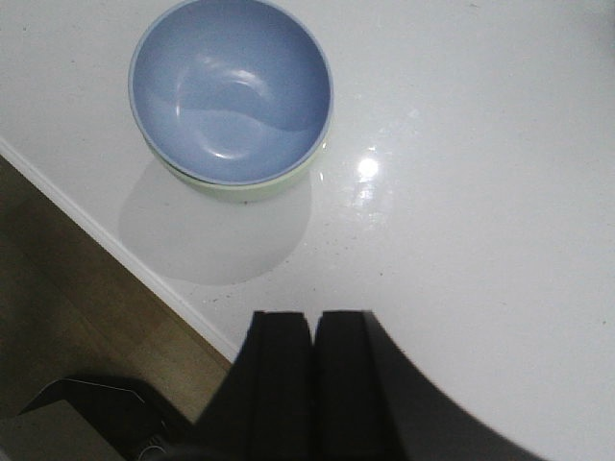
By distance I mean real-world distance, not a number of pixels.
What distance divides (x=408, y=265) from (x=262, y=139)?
0.479ft

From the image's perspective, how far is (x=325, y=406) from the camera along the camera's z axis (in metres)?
0.086

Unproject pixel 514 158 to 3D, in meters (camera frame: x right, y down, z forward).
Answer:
(0.173, -0.050, 0.391)

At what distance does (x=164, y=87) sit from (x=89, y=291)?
81.8 centimetres

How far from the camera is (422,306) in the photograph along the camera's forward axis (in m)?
0.334

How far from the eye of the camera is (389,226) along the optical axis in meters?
0.360

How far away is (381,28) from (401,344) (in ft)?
0.969

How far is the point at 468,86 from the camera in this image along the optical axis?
0.423 meters

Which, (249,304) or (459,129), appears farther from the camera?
(459,129)

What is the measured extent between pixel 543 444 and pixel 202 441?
29.8 centimetres

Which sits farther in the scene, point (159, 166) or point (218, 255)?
point (159, 166)

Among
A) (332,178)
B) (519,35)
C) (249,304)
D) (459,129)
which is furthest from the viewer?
(519,35)

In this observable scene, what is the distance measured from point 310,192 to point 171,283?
124mm

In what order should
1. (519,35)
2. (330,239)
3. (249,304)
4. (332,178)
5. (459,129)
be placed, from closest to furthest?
1. (249,304)
2. (330,239)
3. (332,178)
4. (459,129)
5. (519,35)

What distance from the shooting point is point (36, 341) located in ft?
3.218

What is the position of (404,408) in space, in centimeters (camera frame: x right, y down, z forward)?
(1.7, 3.1, 7.9)

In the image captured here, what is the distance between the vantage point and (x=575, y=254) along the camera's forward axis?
35.6 centimetres

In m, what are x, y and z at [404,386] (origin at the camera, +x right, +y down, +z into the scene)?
(0.018, 0.030, 0.085)

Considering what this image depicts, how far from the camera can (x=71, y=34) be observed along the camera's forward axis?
0.429 m

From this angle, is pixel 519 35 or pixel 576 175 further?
pixel 519 35

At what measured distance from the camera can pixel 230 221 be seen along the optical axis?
1.168 ft

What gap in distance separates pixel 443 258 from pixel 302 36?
0.190 metres

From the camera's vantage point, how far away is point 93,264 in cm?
105.7
